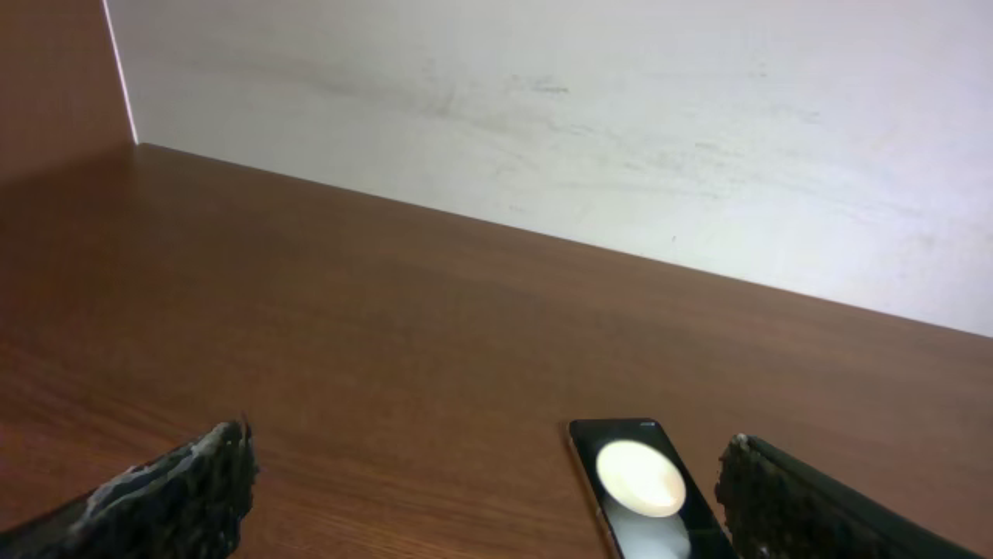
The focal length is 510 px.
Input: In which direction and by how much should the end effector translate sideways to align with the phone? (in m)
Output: 0.088 m to the right
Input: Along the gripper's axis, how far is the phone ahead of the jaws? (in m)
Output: 0.152 m
